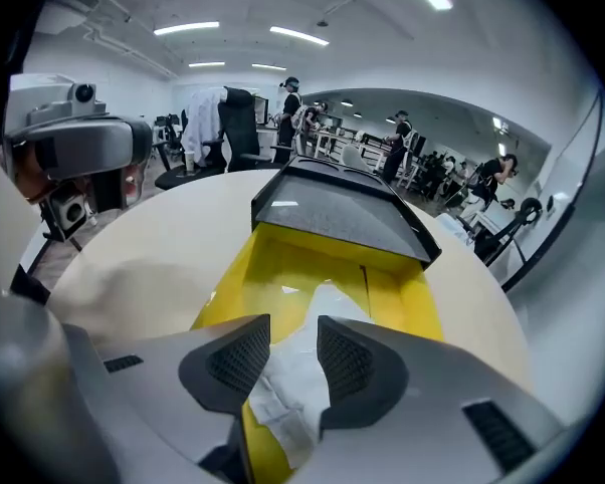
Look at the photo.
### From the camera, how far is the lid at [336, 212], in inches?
about 7.1 inches

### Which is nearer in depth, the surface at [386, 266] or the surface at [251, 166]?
the surface at [386, 266]

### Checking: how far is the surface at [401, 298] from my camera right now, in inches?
about 6.7 inches

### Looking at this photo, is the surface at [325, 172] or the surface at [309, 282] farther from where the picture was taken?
the surface at [325, 172]

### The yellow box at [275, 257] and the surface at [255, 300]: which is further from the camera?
the yellow box at [275, 257]

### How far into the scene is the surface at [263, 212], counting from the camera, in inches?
about 6.1 inches

